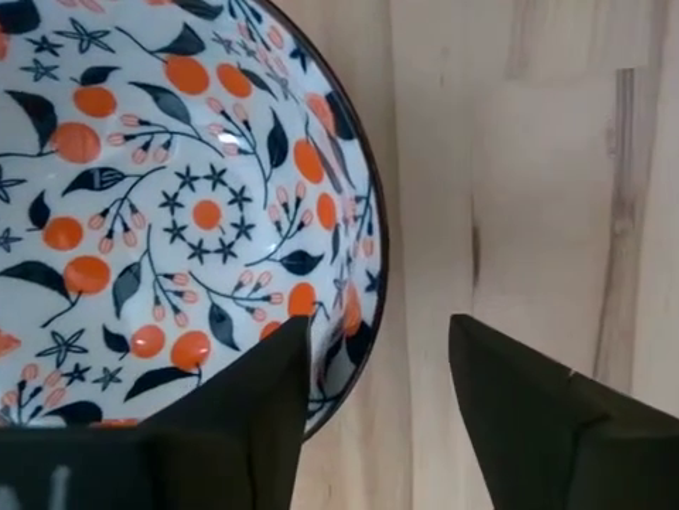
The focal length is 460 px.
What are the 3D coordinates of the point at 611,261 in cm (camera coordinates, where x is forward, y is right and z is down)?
(13.3, 8.0, 0.2)

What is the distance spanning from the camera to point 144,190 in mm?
142

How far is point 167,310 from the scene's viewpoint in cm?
14.6

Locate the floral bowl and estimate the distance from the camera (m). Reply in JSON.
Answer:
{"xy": [128, 200], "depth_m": 0.142}

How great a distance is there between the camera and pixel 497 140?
0.432 feet

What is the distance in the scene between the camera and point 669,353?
136mm

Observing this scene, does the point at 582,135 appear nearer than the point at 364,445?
Yes

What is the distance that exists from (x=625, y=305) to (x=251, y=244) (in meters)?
0.115

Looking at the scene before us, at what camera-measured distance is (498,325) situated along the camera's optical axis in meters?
0.144

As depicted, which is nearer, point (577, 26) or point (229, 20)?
point (229, 20)

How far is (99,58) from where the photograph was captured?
115mm

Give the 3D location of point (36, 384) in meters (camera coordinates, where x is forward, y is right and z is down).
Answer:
(0.123, -0.082, 0.035)

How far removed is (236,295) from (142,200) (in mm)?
42

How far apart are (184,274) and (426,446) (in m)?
0.101

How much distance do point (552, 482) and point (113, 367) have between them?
0.121 m

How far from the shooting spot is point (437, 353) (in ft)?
0.493

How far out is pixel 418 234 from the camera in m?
0.142

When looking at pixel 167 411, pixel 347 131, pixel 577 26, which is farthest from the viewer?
pixel 577 26
